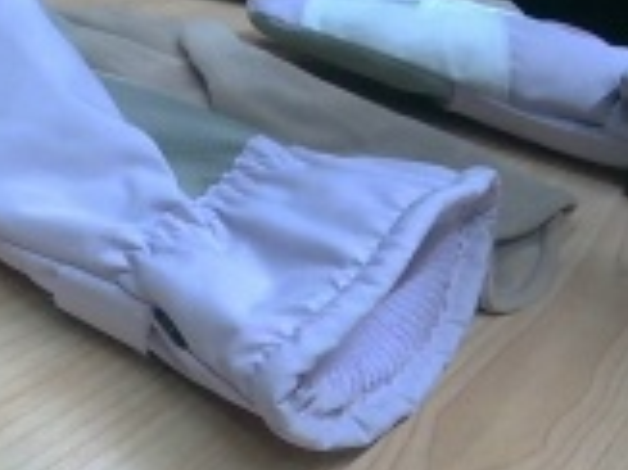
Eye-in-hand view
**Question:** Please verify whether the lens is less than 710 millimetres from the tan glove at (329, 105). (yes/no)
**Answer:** Yes

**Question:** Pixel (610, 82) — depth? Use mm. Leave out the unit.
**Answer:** 335

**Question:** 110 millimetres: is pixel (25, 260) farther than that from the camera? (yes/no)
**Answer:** Yes

